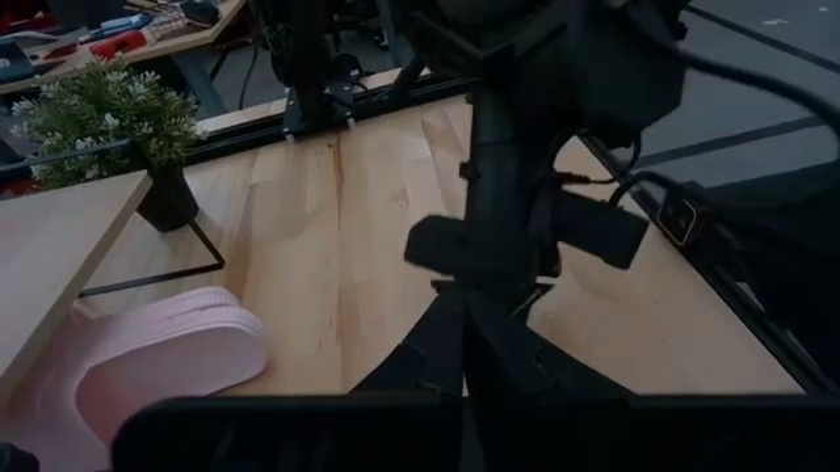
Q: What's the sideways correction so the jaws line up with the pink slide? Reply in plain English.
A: Just about 21.1 centimetres left.
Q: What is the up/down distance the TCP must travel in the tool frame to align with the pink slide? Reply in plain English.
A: Go 14.6 centimetres down.
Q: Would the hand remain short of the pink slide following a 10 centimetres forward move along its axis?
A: Yes.
